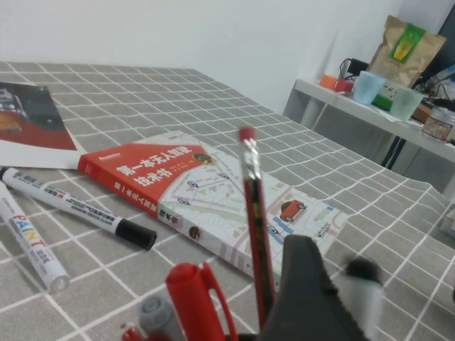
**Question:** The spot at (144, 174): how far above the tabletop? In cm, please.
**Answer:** 1.5 cm.

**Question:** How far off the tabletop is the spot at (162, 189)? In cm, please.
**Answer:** 1.5 cm.

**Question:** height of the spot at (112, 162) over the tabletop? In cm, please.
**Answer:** 1.6 cm.

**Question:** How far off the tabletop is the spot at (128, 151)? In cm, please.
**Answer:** 1.5 cm.

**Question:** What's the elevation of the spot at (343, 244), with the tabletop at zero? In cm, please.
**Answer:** 0.0 cm.

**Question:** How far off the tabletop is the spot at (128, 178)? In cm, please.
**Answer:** 1.6 cm.

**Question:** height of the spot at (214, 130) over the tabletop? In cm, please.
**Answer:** 0.0 cm.

